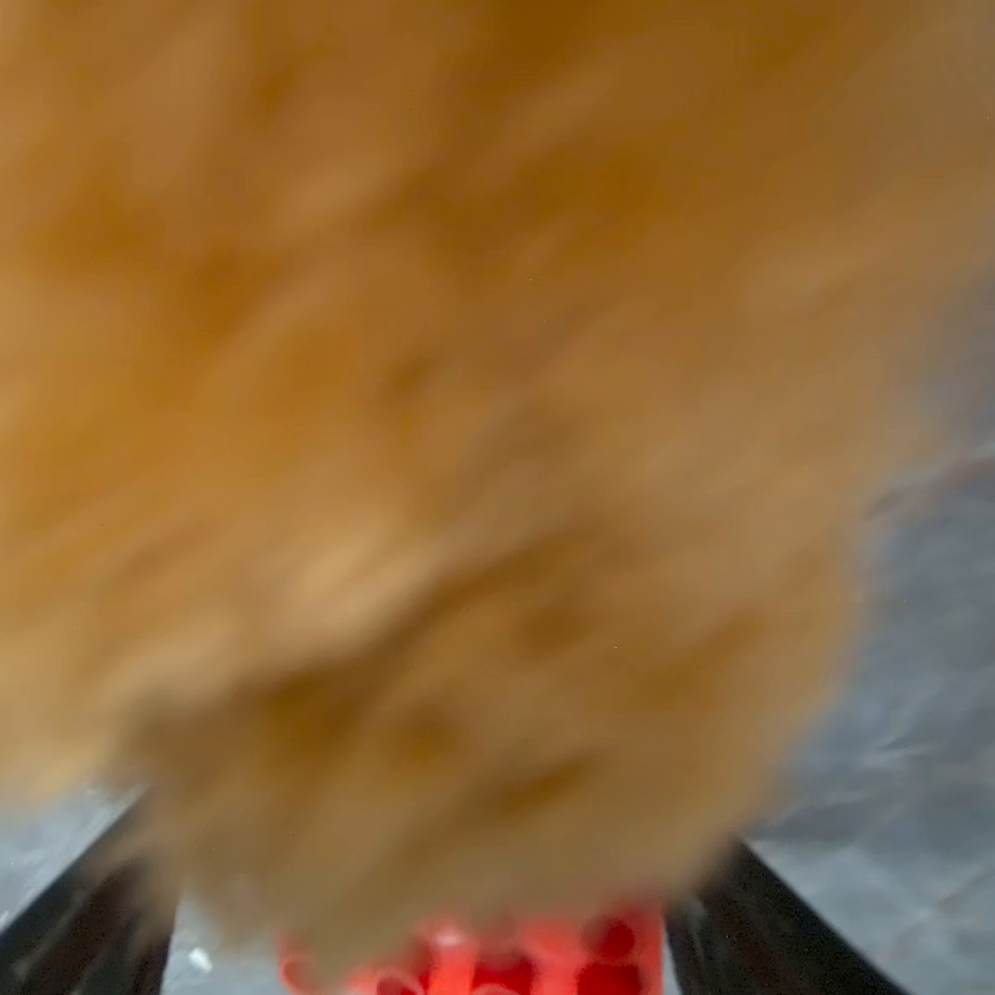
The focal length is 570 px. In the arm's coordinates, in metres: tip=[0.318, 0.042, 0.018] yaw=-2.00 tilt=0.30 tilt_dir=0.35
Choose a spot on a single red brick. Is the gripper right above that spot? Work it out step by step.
Single red brick: pixel (522, 956)
Spot straight below the gripper: (445, 769)
Error right in the picture ~ 0.017 m
Error up in the picture ~ -0.012 m
Picture right, in the arm's axes = (cos(yaw), sin(yaw)) = (cos(-2.00), sin(-2.00)) = (-0.416, -0.909)
Picture up, in the arm's axes = (-sin(yaw), cos(yaw)) = (0.909, -0.416)
Move = error right * picture right + error up * picture up = 0.017 * (-0.416, -0.909) + (-0.012) * (0.909, -0.416) = (-0.018, -0.010) m
New position = tip + move = (0.318, 0.042) + (-0.018, -0.010) = (0.300, 0.032) m
Length of the move = sqrt((-0.018)**2 + (-0.010)**2) = 0.021 m
Lined up (within 0.02 m)? 0.021 >= 0.02, so no
